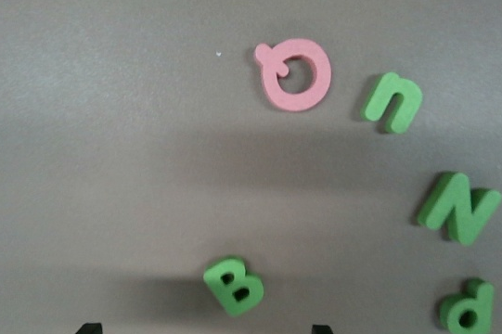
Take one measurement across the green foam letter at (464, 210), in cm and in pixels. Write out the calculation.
True span ≈ 3.2 cm
Endpoints: (432, 194), (486, 222)
Apparent span = √((486 - 432)² + (222 - 194)²) = 61 px
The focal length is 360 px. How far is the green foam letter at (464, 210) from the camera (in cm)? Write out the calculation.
Distance from the camera = focal length · true span / apparent span = 360 · 3.2 / 61 = 18.9 cm
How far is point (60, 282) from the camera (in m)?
0.203
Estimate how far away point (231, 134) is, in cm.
18.4
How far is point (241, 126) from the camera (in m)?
0.183
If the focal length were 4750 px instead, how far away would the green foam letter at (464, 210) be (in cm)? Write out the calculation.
Distance from the camera = focal length · true span / apparent span = 4750 · 3.2 / 61 = 249.2 cm
